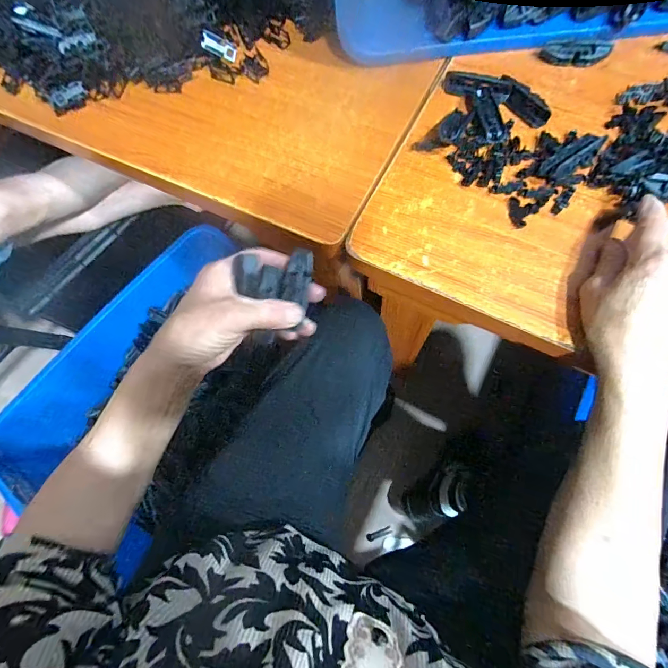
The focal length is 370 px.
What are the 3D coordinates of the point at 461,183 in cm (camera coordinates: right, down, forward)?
(13.4, -15.7, 38.8)

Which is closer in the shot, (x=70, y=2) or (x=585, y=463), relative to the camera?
(x=585, y=463)

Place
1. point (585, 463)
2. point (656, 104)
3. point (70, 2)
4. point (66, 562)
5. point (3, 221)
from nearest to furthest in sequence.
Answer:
point (66, 562), point (585, 463), point (656, 104), point (70, 2), point (3, 221)

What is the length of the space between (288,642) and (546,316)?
316 millimetres

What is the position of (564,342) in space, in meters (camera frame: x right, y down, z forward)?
(0.204, 0.008, 0.328)

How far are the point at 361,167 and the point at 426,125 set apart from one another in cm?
8.8

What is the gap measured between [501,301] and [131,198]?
2.571 ft

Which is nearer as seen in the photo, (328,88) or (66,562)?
(66,562)

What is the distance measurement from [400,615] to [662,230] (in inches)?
14.23

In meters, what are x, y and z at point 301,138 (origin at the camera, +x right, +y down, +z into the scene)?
(-0.038, -0.230, 0.435)

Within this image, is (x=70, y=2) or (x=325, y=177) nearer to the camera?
(x=325, y=177)

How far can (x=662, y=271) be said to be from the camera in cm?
28.2

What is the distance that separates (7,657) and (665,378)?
443 millimetres

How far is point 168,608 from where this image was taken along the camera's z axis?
0.719ft

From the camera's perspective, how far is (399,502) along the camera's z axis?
0.848 metres

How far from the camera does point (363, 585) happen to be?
0.301 meters

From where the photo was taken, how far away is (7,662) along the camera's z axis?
0.176m

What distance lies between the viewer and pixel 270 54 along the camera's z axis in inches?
19.25

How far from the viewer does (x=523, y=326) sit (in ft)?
1.097

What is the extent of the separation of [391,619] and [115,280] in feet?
2.815

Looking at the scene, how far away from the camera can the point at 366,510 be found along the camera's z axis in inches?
34.02

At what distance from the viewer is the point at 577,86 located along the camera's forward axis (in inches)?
16.56

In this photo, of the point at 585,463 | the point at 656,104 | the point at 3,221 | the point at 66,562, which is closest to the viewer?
the point at 66,562
